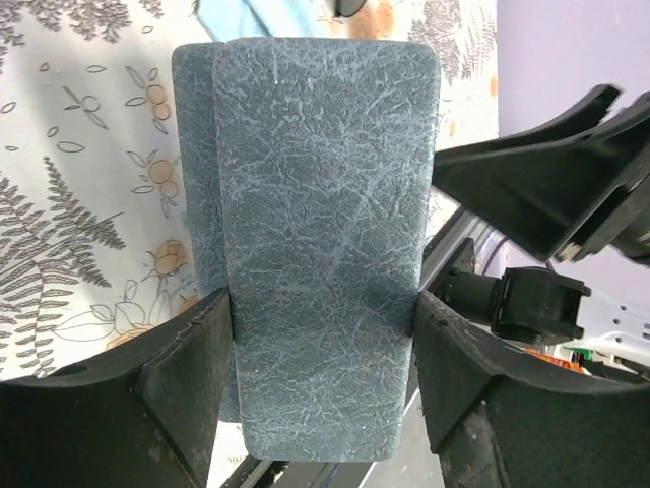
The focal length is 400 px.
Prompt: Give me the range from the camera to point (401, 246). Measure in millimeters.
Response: 130 mm.

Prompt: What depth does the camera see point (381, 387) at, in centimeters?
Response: 14.9 cm.

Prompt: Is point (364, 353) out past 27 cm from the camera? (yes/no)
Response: No.

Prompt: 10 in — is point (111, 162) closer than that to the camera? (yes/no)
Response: Yes.

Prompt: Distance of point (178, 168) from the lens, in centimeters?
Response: 20.4 cm.

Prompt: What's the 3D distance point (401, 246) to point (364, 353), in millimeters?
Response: 43 mm.

